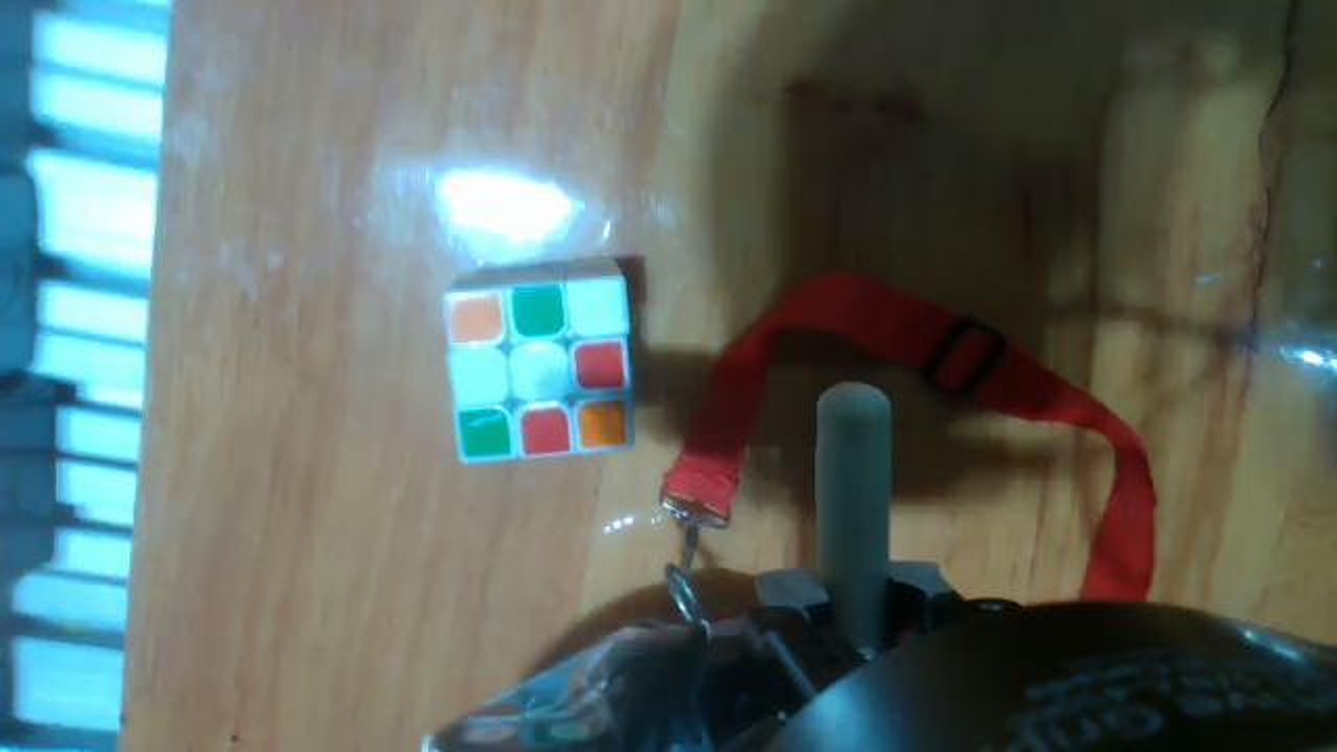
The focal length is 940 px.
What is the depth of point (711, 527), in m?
0.363
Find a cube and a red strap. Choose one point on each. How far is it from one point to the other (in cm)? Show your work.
Cube: pixel (535, 316), depth: about 28.4 cm
Red strap: pixel (911, 333), depth: about 34.7 cm
Difference in the image plane: about 12.8 cm
Depth difference = 34.7 - 28.4 = 6.3 cm
Total distance = sqrt(difference in the image plane^2 + depth difference^2) = sqrt(12.8^2 + 6.3^2) = 14.3 cm
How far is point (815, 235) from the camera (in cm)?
34.2
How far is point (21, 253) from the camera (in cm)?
31.9
